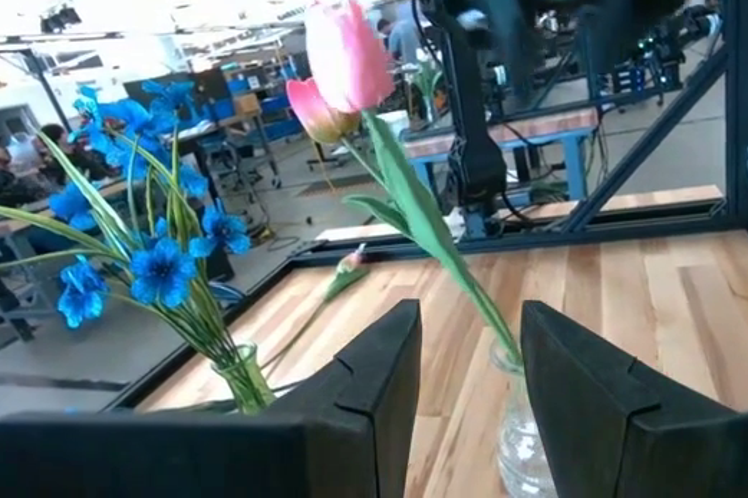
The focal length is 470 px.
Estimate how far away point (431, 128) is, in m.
2.091
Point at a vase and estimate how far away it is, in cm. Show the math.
Position in the image: (253, 396)
Edges: (230, 389), (262, 371)
Apparent size = √((262 − 230)² + (389 − 371)²) = 37 px
Actual size ≈ 2.8 cm
Distance = focal length × actual size ÷ apparent size = 470 × 2.8 ÷ 37 = 35.6 cm
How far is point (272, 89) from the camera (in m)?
5.383
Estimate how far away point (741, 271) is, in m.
0.536
